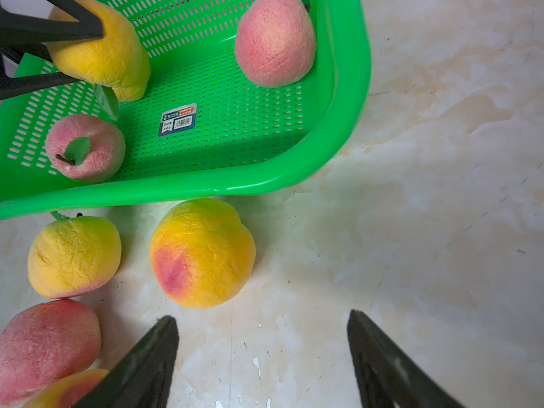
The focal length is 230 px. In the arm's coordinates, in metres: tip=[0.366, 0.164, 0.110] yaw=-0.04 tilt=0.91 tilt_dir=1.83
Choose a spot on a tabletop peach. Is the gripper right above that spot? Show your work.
Tabletop peach: pixel (202, 252)
Spot straight below the gripper: (306, 315)
Error right in the picture ≈ -0.055 m
Error up in the picture ≈ 0.038 m
Picture right, in the arm's axes = (cos(yaw), sin(yaw)) = (cos(-0.04), sin(-0.04)) = (0.999, -0.040)
Picture up, in the arm's axes = (-sin(yaw), cos(yaw)) = (0.040, 0.999)
Move = error right × picture right + error up × picture up = -0.055 × (0.999, -0.040) + 0.038 × (0.040, 0.999) = (-0.053, 0.040) m
Target = tip + move = (0.366, 0.164) + (-0.053, 0.040) = (0.313, 0.204) m
Length of the move = √((-0.053)² + 0.040²) = 0.066 m
Lined up (within 0.02 m)? 0.066 ≥ 0.02, so no
